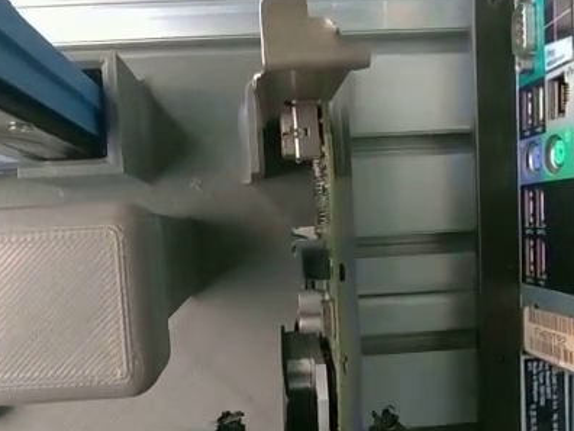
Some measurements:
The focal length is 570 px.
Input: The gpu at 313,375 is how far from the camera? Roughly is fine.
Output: Roughly 15 cm.
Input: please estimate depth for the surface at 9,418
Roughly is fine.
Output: Roughly 21 cm.
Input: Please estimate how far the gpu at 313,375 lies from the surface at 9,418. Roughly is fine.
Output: Roughly 14 cm.
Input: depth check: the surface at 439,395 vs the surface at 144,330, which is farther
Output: The surface at 439,395.
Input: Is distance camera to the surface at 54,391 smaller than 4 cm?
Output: No.
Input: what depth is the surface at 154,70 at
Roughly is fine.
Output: Roughly 22 cm.
